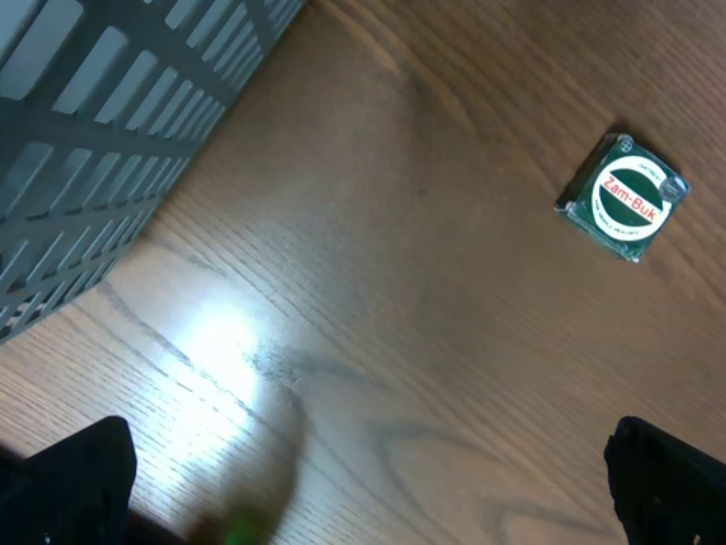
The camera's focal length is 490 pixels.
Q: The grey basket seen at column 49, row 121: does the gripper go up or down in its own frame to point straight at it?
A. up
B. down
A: A
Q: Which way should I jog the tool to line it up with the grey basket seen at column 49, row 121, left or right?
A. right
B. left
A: B
